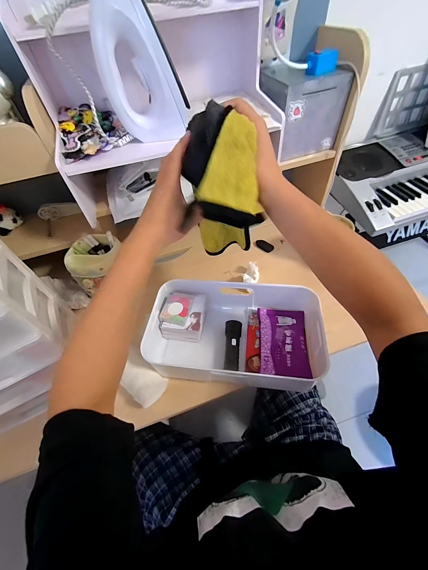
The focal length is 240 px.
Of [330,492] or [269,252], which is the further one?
[269,252]

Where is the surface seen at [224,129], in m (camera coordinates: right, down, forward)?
(0.011, -0.166, 0.255)

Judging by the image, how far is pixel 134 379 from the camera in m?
0.403

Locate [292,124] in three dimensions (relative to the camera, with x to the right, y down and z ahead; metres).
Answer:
(0.172, -0.353, 0.530)

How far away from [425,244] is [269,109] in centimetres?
157.3

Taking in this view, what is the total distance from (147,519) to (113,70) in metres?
0.843

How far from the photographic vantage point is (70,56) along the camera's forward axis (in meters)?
0.421

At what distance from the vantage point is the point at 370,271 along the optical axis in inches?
10.96

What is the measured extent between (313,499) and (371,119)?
1212 mm

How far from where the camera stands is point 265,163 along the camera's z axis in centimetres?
28.6

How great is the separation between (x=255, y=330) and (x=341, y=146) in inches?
19.73

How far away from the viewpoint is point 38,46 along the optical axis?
0.414m

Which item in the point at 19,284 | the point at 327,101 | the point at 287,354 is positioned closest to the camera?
the point at 19,284

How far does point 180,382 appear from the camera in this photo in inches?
17.19

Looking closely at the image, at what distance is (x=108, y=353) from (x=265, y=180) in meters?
0.280

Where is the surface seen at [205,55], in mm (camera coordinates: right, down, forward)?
(-17, -486, 508)

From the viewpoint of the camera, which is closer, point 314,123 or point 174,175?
point 174,175

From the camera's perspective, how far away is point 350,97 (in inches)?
20.60

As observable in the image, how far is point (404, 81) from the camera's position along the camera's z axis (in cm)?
83.6

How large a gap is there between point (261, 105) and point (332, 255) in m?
0.364

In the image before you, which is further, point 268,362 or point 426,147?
point 426,147

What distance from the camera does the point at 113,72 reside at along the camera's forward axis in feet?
1.199

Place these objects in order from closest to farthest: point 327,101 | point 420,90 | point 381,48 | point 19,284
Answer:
1. point 19,284
2. point 327,101
3. point 420,90
4. point 381,48
